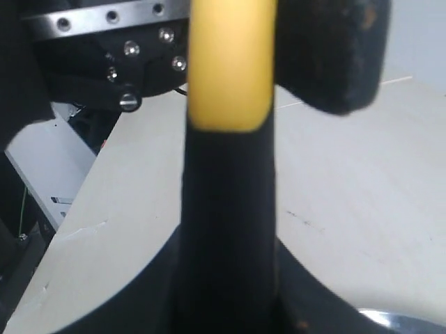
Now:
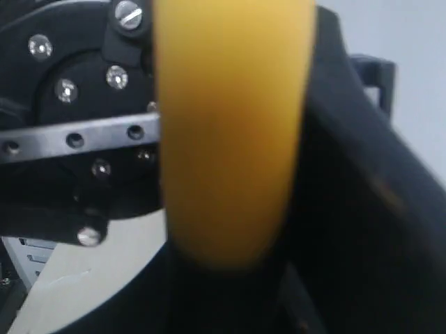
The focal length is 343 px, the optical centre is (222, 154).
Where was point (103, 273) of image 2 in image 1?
[120, 223]
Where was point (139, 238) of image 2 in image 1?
[154, 186]
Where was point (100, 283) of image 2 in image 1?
[117, 233]
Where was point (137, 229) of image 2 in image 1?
[153, 178]
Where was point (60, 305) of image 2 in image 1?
[79, 256]
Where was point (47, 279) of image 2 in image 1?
[66, 232]
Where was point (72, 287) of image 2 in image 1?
[90, 238]
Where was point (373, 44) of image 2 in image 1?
out of view
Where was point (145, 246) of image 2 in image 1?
[162, 194]
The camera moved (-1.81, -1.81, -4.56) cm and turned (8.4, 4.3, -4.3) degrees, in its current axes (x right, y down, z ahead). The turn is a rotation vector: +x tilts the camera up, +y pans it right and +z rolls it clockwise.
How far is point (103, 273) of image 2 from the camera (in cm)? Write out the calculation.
In image 1: (120, 223)
Lens distortion: small
Without the rotation = (120, 223) rotated by (-8.4, -4.3, 4.3) degrees = (79, 270)
Disparity in x = 79 - 103 = -24 px
Pixels from centre = 79 - 222 = -143 px
Depth = (focal length · move right - pixels from centre · move ahead) / disparity = (343 · (-1.81) - (-143) · (-4.56)) / (-24) = (-620.83 - 652.08) / (-24) = -1272.91 / (-24) = 53.0 cm
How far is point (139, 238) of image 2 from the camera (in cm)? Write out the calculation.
In image 1: (154, 186)
Lens distortion: small
Without the rotation = (154, 186) rotated by (-8.4, -4.3, 4.3) degrees = (121, 232)
Disparity in x = 121 - 139 = -18 px
Pixels from centre = 121 - 222 = -101 px
Depth = (focal length · move right - pixels from centre · move ahead) / disparity = (343 · (-1.81) - (-101) · (-4.56)) / (-18) = (-620.83 - 460.56) / (-18) = -1081.39 / (-18) = 60.1 cm
